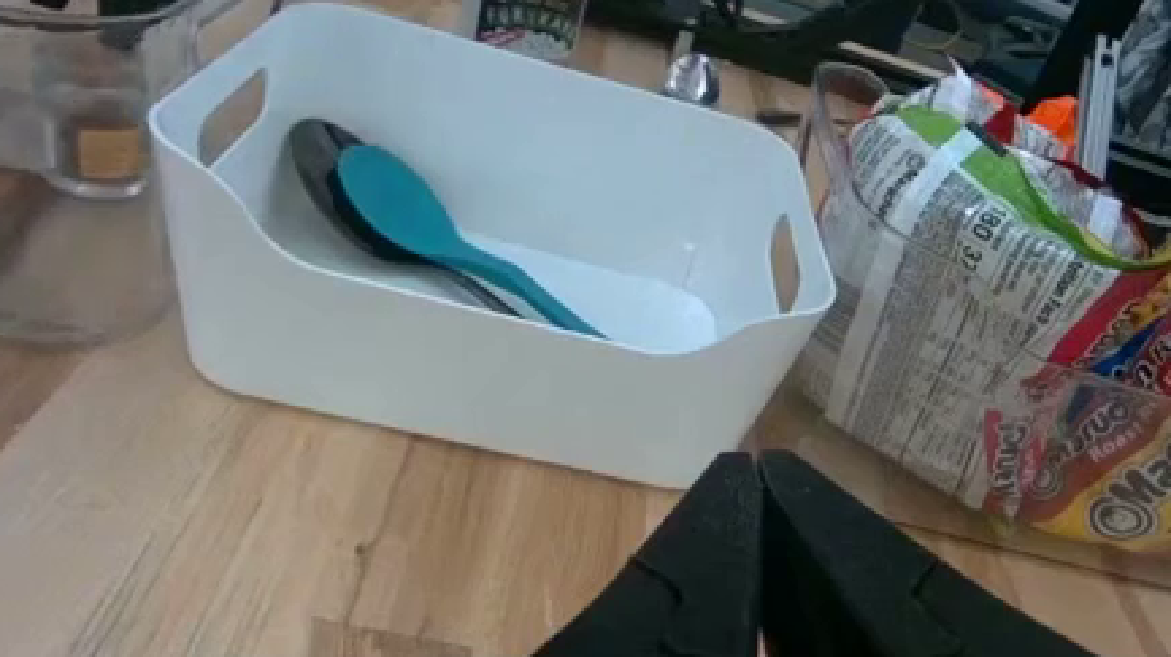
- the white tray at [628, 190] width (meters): 0.191
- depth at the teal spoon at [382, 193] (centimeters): 34.5
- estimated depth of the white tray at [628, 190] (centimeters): 37.7
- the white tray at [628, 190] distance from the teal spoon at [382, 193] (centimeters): 10.1
